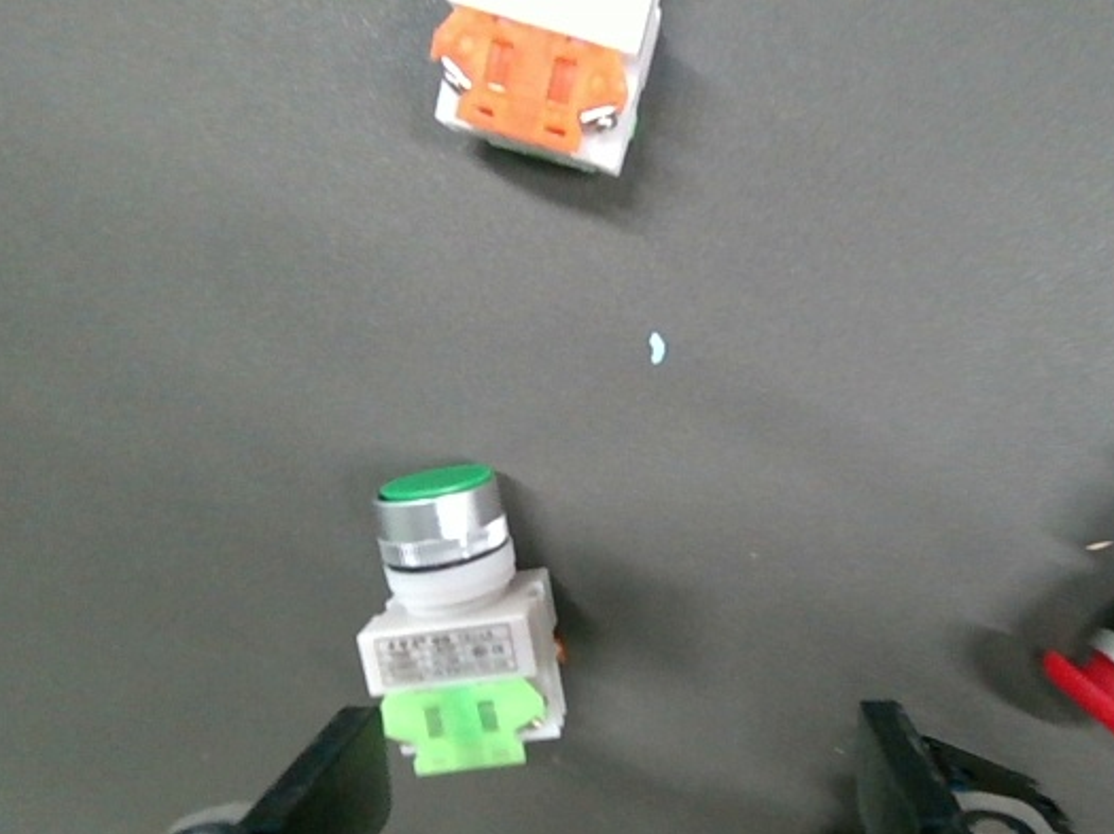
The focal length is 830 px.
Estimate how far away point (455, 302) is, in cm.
18.6
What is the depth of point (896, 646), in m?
0.203
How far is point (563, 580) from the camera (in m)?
0.200
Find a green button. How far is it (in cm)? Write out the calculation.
Location: (455, 480)
Edges: (380, 494), (492, 471)
Span in the image = √((492 − 380)² + (494 − 471)²) = 114 px
Actual span ≈ 2.4 cm
Depth = focal length × actual span / span in the image = 830 × 2.4 / 114 = 17.5 cm
